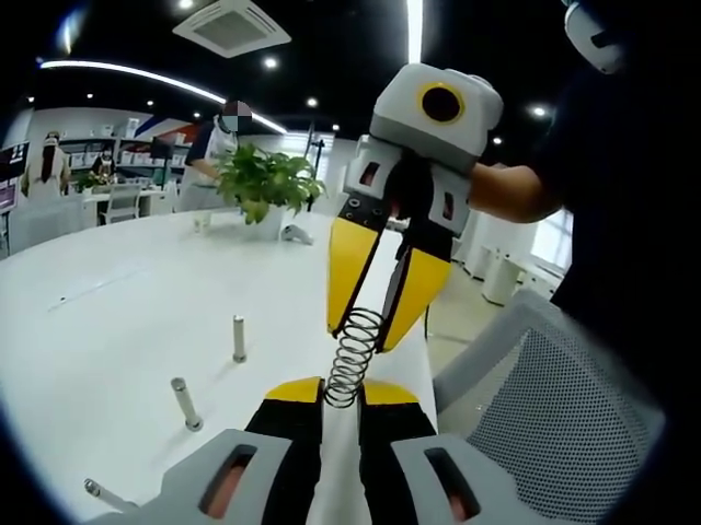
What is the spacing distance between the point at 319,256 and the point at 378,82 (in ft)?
12.28

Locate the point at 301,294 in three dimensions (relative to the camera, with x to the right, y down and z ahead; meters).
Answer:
(-0.085, 0.045, 0.428)

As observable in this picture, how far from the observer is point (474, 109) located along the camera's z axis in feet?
0.32

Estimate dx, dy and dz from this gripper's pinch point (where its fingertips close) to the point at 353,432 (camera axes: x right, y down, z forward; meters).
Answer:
(0.002, 0.090, 0.059)

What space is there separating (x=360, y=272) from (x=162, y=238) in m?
0.73

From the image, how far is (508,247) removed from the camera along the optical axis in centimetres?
366.6

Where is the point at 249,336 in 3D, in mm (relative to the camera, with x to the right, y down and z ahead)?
(-128, 86, 276)

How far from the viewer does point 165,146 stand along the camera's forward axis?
2387 mm

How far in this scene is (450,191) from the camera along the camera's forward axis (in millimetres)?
134

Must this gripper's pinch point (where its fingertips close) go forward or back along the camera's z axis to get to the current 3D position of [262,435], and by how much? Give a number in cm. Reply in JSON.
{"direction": "back", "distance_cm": 6.2}

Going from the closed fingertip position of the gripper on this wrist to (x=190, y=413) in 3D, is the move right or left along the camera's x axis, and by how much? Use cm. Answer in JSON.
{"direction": "left", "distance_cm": 12.9}

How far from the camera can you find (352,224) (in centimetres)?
12.7

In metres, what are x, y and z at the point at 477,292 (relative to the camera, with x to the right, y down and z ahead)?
(2.239, 0.377, 3.530)

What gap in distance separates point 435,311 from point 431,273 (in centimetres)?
265.5

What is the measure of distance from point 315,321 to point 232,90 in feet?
16.47

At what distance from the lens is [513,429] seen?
0.463 feet

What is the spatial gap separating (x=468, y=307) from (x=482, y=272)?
5.995ft

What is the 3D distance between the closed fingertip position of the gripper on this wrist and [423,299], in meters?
0.06

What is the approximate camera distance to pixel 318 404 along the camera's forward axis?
0.254 ft

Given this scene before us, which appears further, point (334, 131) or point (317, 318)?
point (334, 131)

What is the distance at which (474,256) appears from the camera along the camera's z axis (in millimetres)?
4365

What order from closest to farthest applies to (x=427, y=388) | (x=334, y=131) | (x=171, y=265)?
(x=427, y=388)
(x=171, y=265)
(x=334, y=131)

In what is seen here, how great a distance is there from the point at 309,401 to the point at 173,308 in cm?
31.7

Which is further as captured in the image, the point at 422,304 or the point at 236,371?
the point at 236,371

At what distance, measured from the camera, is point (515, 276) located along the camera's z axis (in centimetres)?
299.0

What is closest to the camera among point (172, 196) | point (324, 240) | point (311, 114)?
point (324, 240)

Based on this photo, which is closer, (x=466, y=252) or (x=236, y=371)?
(x=236, y=371)
